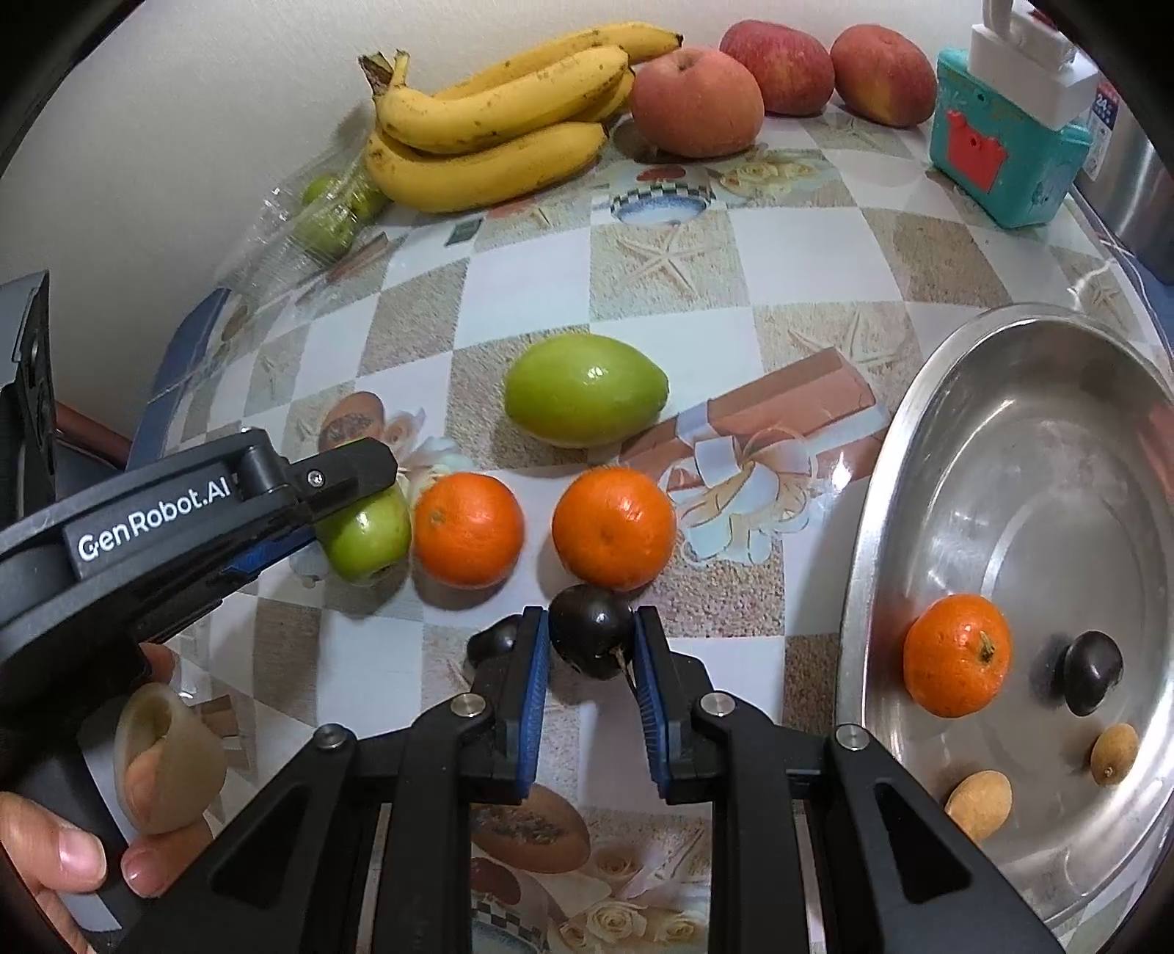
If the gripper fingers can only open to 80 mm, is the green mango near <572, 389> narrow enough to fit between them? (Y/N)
Y
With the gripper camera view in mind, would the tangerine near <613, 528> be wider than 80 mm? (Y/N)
N
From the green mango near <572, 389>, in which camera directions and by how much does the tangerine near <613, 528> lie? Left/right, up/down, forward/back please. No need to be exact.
12 mm right, then 42 mm down, then 13 mm back
